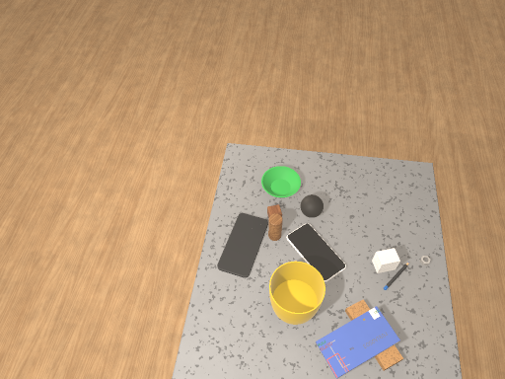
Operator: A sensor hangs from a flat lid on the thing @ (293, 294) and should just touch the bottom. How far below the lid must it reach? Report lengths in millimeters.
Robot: 77 mm
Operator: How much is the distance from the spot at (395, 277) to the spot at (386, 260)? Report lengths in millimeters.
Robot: 52 mm
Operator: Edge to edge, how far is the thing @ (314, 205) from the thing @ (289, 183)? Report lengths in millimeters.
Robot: 28 mm
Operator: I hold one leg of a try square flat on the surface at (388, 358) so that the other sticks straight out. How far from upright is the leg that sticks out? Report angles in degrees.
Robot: 1 deg
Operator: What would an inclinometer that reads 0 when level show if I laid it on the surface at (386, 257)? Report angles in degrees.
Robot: 1 deg
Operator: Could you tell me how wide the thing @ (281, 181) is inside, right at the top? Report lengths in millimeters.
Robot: 95 mm
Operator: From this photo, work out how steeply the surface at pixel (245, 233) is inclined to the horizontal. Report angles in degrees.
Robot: 0 deg
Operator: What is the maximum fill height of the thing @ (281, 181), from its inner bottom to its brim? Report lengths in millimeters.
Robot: 24 mm
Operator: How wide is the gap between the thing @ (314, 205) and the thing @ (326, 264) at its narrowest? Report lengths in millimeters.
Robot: 15 mm
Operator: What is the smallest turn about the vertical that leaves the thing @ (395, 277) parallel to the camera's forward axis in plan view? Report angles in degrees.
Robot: 47 deg
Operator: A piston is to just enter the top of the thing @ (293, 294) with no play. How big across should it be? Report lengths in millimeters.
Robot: 109 mm
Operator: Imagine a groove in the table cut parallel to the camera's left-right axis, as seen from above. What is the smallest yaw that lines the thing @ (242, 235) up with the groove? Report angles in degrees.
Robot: 71 deg
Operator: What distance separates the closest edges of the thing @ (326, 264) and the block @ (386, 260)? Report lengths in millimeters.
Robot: 64 mm
